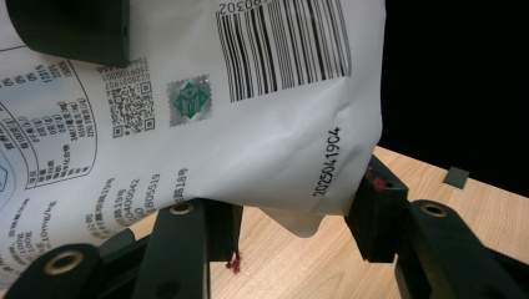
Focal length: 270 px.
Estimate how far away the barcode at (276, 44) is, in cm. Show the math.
Physical span ~ 2.8 cm
Endpoints: (225, 56), (344, 29)
Span in the image = sqrt((344 - 225)**2 + (56 - 29)**2) = 122 px
Distance = focal length * physical span / span in the image = 270 * 2.8 / 122 = 6.2 cm
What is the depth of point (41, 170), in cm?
7.2
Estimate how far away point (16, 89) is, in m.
0.07
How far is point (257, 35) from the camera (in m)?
0.06
